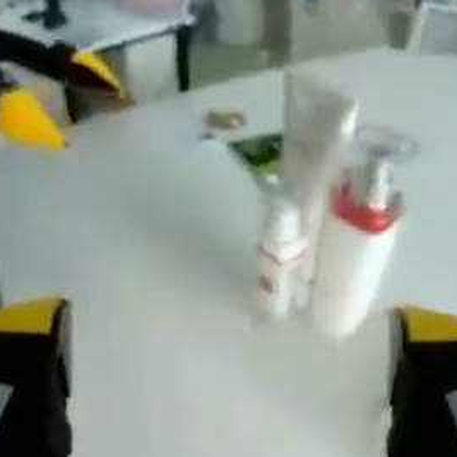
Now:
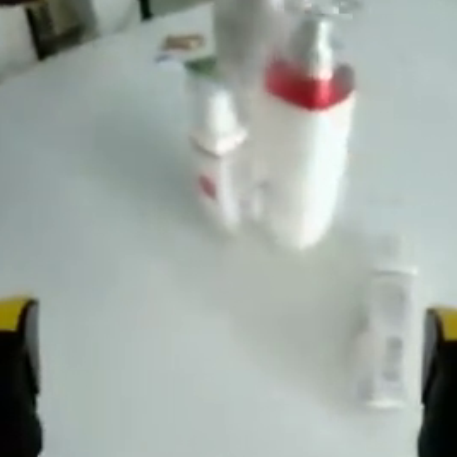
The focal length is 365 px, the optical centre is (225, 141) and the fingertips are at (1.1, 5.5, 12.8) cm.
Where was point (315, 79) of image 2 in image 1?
[375, 209]
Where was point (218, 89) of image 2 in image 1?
[287, 206]
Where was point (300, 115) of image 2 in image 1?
[358, 236]
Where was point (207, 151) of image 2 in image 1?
[271, 256]
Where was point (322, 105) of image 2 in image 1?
[378, 229]
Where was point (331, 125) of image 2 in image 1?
[382, 244]
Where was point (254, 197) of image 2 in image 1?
[302, 291]
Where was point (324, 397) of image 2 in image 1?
out of view
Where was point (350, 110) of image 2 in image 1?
[398, 229]
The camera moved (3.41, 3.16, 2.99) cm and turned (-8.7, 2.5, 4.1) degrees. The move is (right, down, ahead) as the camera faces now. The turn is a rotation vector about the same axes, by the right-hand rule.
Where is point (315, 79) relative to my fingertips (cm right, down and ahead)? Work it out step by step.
Same point in image 1: (375, 209)
Lens distortion: too large to triangulate
Depth: about 16.7 cm
Right of the camera: about 4.3 cm
Down from the camera: about -2.9 cm
From the fingertips = (right, down, depth) - fingertips = (4.3, -2.9, 16.7) - (1.1, 5.5, 12.8) = (3.2, -8.4, 3.9) cm
Is that point where the fingertips would close? no
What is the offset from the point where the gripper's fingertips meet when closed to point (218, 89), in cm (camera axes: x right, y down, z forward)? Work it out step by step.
Same point in image 1: (287, 206)
Lens distortion: small
Corrected for the turn = (287, 206) rotated by (8.7, -2.5, -4.1) degrees = (272, 146)
Shift in y = 146 - 89 = 57 px
Pixels from centre = 146 - 141 = 5 px
Depth = (focal length * move down - pixels from centre * move ahead) / shift = (365 * 3.16 - 5 * 2.99) / 57 = (1153.4 - 14.95) / 57 = 1138.45 / 57 = 20.0 cm
Right of the camera = (x - centre x) * depth / focal length = (218 - 225) * 20.0 / 365 = -0.4 cm
Down from the camera = (y - centre y) * depth / focal length = (89 - 141) * 20.0 / 365 = -2.8 cm
From the fingertips = (right, down, depth) - fingertips = (-0.4, -2.8, 20.0) - (1.1, 5.5, 12.8) = (-1.5, -8.3, 7.2) cm
Is that point where the fingertips would close? no
